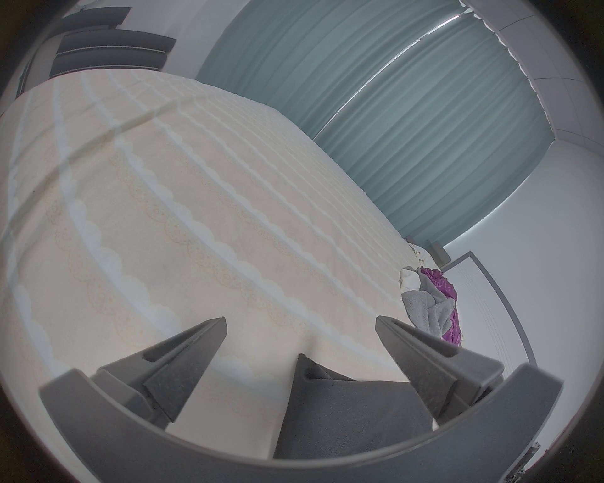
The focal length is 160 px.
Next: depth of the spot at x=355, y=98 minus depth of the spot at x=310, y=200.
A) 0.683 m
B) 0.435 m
A
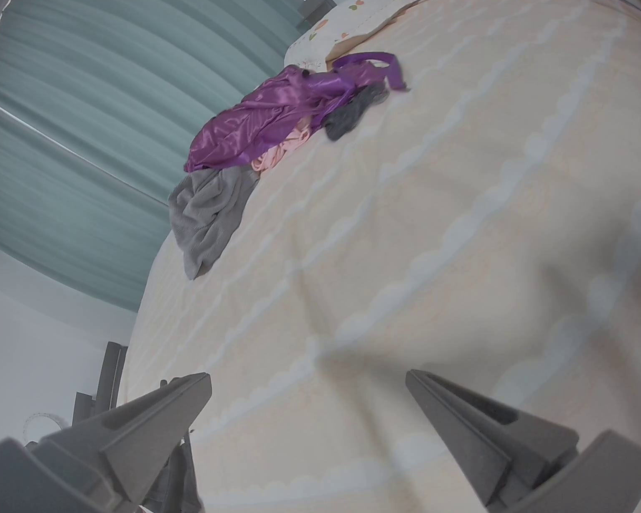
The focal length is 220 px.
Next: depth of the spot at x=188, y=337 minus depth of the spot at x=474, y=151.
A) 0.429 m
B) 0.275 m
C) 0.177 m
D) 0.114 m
C
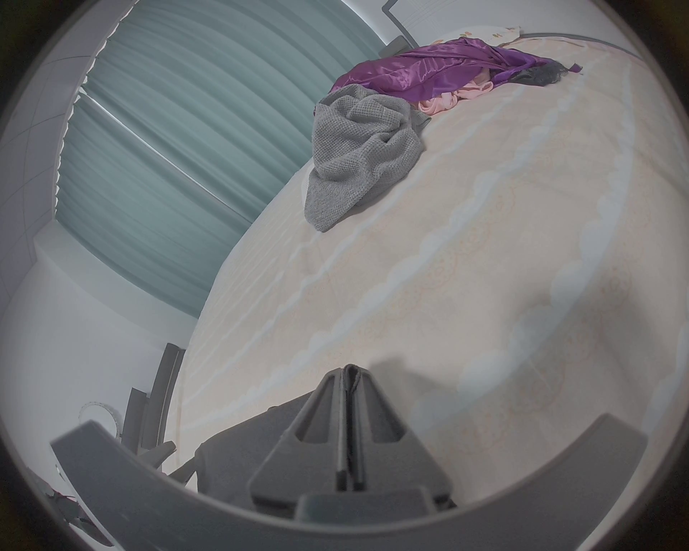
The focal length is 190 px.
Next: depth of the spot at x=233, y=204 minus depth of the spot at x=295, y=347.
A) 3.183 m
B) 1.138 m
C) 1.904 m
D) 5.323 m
B
